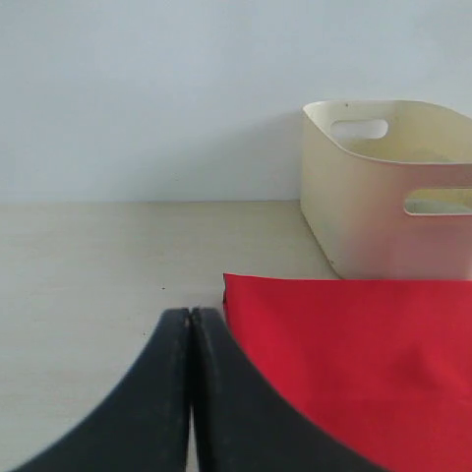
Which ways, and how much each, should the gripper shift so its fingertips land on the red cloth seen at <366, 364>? 14.1 cm right, then 17.6 cm down, then 22.1 cm forward
